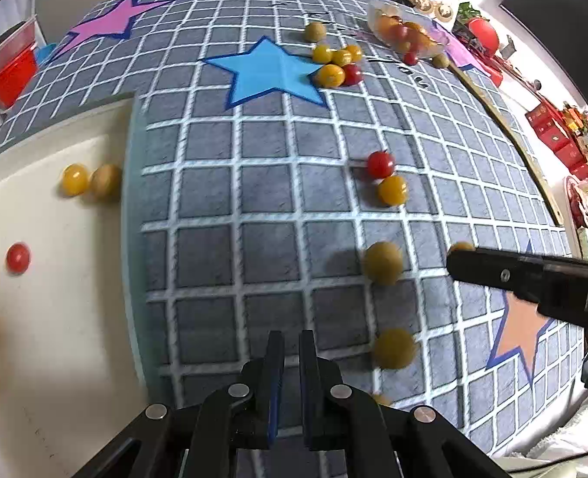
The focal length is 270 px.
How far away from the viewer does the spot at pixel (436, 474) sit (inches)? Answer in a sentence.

The spot at pixel (436, 474) appears at a camera distance of 1.4 in.

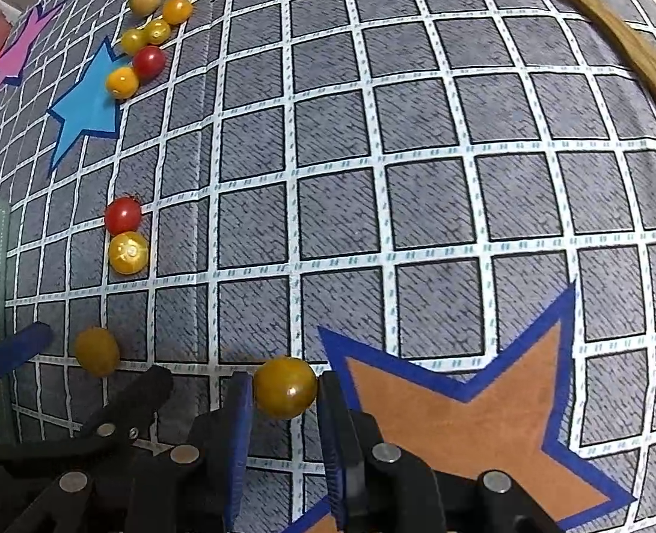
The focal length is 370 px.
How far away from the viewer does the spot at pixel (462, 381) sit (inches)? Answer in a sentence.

The spot at pixel (462, 381) appears at a camera distance of 5.2 in.

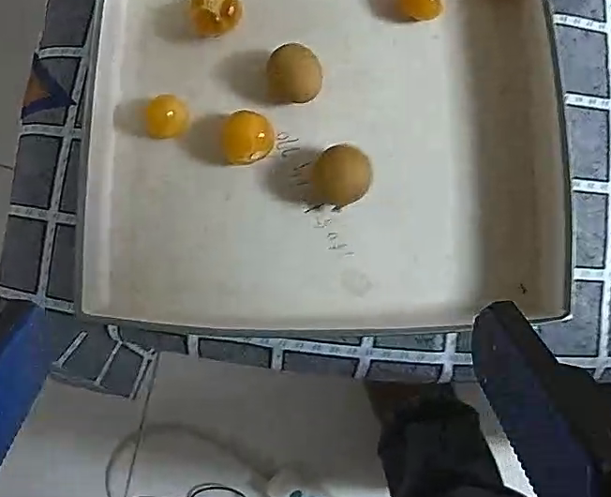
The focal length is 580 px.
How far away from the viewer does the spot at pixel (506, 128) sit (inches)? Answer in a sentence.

The spot at pixel (506, 128) appears at a camera distance of 10.4 in.

